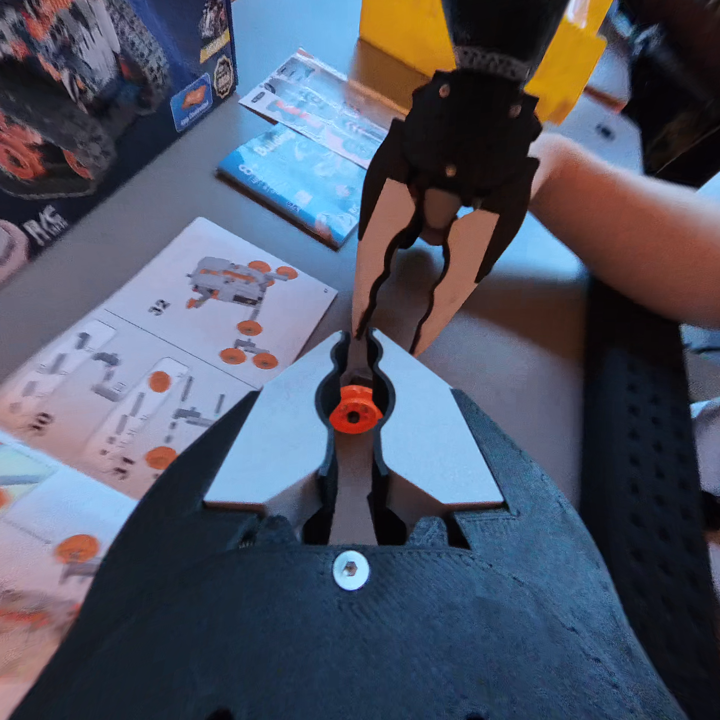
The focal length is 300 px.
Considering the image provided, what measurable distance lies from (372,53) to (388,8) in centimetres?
4.2

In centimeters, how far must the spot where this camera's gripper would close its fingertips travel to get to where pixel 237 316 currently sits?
11.0

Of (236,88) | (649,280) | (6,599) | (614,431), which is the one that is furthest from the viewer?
(236,88)

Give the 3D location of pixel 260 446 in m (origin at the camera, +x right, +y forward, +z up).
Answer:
(-0.025, 0.077, -0.022)

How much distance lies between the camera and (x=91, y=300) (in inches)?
7.77

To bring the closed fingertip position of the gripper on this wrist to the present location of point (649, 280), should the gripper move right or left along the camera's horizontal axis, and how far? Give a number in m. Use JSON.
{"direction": "right", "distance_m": 0.264}

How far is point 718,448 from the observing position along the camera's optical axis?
0.837ft

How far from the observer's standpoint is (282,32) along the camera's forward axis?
1.176 feet

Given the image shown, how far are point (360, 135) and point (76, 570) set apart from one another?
1.323ft

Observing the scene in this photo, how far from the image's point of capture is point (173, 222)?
0.23 metres

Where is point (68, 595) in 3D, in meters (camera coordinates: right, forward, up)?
(-0.130, 0.135, -0.105)

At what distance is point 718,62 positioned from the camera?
592mm

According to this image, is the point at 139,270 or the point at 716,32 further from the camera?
the point at 716,32

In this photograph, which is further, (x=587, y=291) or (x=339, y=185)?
(x=587, y=291)

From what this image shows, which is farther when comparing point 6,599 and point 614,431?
point 614,431

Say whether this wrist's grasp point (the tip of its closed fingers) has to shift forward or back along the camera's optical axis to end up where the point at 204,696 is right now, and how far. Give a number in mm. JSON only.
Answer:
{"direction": "back", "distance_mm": 114}

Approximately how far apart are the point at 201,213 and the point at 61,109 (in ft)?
0.28

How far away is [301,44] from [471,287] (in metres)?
0.40

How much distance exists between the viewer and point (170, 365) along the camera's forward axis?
0.627ft

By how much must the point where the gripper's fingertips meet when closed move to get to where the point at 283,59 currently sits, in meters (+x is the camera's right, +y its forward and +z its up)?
(-0.086, 0.187, 0.323)

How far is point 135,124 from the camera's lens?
21.8cm

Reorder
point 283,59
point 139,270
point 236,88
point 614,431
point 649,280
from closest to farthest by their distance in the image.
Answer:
point 139,270
point 614,431
point 649,280
point 236,88
point 283,59

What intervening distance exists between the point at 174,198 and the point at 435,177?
0.666 feet

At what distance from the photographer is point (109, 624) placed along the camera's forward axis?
4.8 centimetres

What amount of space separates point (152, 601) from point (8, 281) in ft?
0.83

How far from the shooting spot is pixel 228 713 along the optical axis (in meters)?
0.04

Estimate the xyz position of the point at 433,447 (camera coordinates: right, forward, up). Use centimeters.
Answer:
(1.9, 7.6, -2.2)
